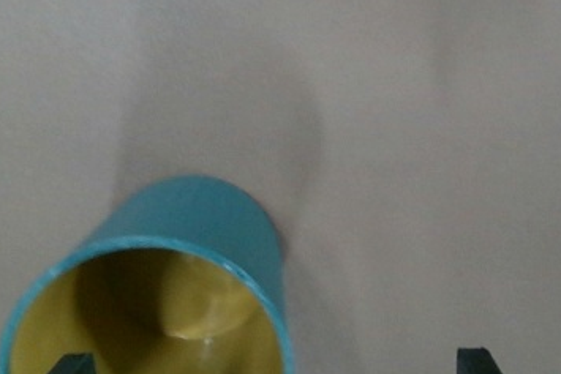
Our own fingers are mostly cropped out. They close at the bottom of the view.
From the wrist cam's viewpoint, getting the tool on the cup @ [198, 228] means going up.
Compared with the fingertips, the cup @ [198, 228] sits off to the side by 2.5 cm to the left.
